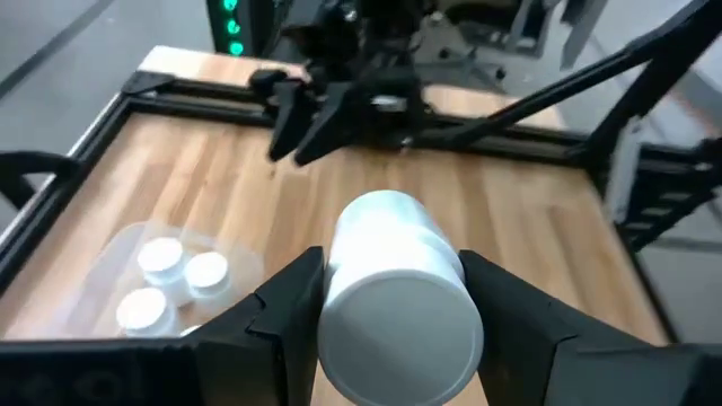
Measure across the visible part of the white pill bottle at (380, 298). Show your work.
True span ≈ 3.3 cm
Edge pixels: (325, 298), (470, 298)
Span in the image = 470 − 325 = 145 px
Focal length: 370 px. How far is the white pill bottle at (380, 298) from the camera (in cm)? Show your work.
Depth = focal length × true span ÷ span in the image = 370 × 3.3 ÷ 145 = 8.4 cm
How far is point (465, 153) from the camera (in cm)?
60.1
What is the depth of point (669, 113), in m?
2.53
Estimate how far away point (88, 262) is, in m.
0.40
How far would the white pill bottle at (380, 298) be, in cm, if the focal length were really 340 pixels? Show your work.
Depth = focal length × true span ÷ span in the image = 340 × 3.3 ÷ 145 = 7.7 cm
